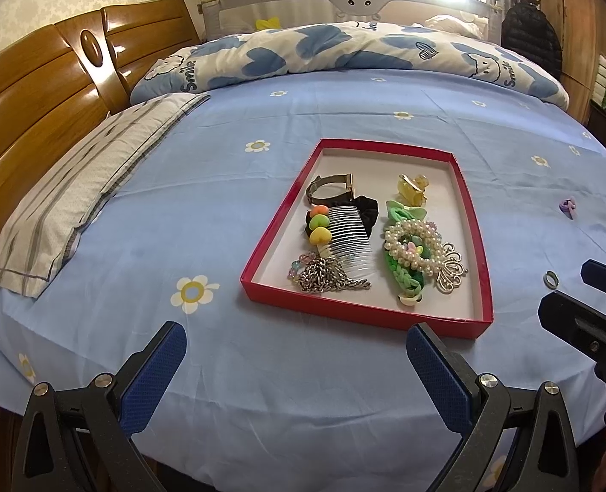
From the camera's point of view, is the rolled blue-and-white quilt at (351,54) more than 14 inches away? Yep
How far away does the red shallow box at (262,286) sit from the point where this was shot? 21.0 centimeters
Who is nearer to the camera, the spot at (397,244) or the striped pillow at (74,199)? The spot at (397,244)
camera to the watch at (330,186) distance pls 34.5 centimeters
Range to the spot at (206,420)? 15.9 centimeters
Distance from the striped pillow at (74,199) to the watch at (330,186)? 44.9 centimeters
